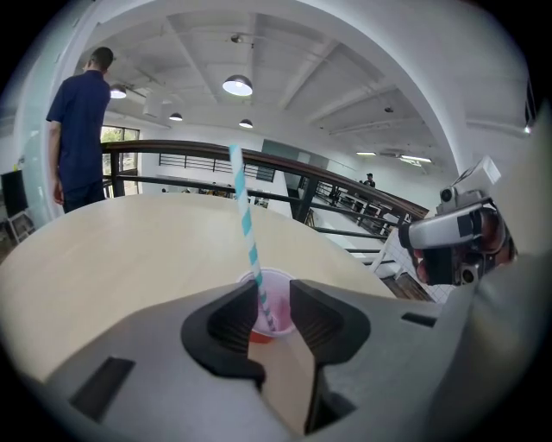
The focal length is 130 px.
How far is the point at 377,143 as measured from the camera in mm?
4598

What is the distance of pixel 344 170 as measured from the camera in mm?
6822

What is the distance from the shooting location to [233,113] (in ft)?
15.35

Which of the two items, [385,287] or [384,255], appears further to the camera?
[384,255]

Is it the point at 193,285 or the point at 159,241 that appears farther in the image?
the point at 159,241

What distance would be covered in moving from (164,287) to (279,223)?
0.37m

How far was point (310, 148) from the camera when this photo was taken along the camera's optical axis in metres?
6.04

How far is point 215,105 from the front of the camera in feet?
14.10

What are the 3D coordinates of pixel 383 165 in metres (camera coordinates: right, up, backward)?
(5.414, 2.692, -5.168)

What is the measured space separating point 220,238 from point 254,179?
6333mm

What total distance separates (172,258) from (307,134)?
7.14 meters

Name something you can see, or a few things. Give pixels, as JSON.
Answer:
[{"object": "cup", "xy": [274, 288]}]

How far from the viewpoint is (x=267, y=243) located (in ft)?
1.08

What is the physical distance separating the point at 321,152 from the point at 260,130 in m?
3.29

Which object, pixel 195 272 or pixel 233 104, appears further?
pixel 233 104

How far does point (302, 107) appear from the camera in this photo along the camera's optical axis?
4.29 metres

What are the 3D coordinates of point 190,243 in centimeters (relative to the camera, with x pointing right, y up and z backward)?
(-18.9, -5.4, -25.6)

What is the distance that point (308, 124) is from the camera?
17.785 ft
